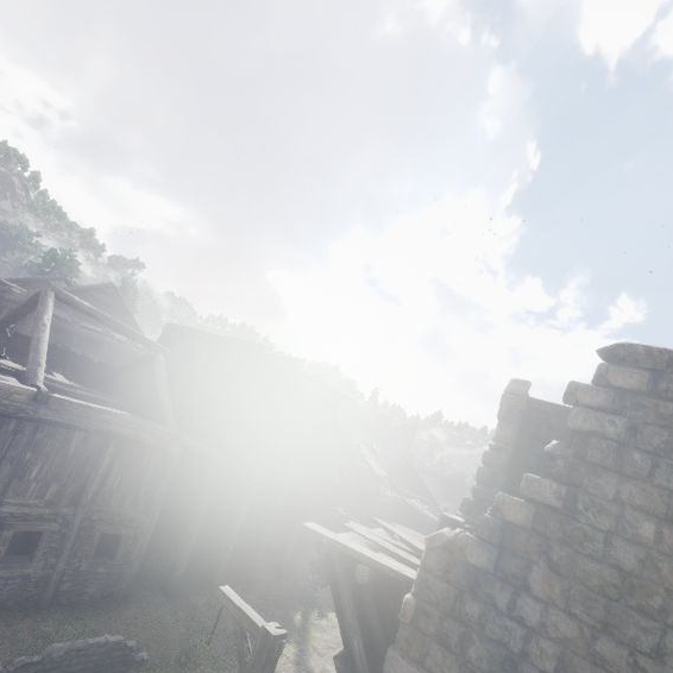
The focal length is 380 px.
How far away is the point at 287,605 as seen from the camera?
57.1 feet

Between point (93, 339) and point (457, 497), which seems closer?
point (93, 339)

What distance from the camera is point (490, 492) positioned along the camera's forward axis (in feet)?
28.3

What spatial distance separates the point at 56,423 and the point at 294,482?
12.0 meters

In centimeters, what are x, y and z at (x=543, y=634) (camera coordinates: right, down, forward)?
(291, 418, 510)

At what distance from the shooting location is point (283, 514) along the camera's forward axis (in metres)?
23.0

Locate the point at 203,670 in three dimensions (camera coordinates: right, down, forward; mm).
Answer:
(-4030, 10174, 11154)

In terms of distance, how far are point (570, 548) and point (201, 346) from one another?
1869 cm

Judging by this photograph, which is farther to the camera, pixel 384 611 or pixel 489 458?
pixel 489 458

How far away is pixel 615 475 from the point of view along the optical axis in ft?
17.8

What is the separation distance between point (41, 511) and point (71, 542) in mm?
1456

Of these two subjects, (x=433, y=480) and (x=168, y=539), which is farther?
(x=433, y=480)

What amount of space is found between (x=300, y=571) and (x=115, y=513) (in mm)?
13572

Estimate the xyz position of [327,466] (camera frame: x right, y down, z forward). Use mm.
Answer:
(-614, 9150, 26090)

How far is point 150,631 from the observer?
473 inches

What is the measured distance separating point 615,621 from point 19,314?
19747 millimetres

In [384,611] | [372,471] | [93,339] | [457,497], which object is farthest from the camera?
[457,497]

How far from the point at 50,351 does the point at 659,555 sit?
68.6 feet

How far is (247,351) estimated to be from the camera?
1834cm

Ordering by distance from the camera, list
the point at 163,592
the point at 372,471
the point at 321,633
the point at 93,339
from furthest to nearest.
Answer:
the point at 372,471 → the point at 93,339 → the point at 321,633 → the point at 163,592

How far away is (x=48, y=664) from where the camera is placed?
8593 mm

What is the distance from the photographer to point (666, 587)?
4737 mm

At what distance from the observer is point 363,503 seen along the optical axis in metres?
27.7
